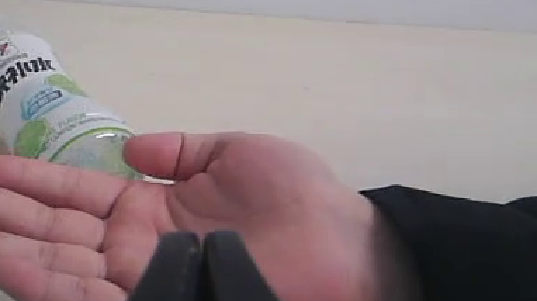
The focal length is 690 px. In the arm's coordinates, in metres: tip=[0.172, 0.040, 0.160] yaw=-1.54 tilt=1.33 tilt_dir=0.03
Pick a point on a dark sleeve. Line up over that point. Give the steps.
Dark sleeve: pixel (509, 298)
Where the gripper would land: below the image
Gap right in the image ≈ 0.103 m
Gap up in the image ≈ 0.064 m
Image right, in the arm's axes = (cos(yaw), sin(yaw)) = (cos(-1.54), sin(-1.54)) = (0.031, -1.000)
Image up, in the arm's axes = (-sin(yaw), cos(yaw)) = (1.000, 0.031)
Move = gap right × image right + gap up × image up = 0.103 × (0.031, -1.000) + 0.064 × (1.000, 0.031) = (0.067, -0.101) m
Goal = tip + move = (0.172, 0.040) + (0.067, -0.101) = (0.239, -0.061) m
Distance to move = √(0.067² + (-0.101)²) = 0.121 m
Lined up before moving (within 0.02 m)? 0.121 ≥ 0.02, so no
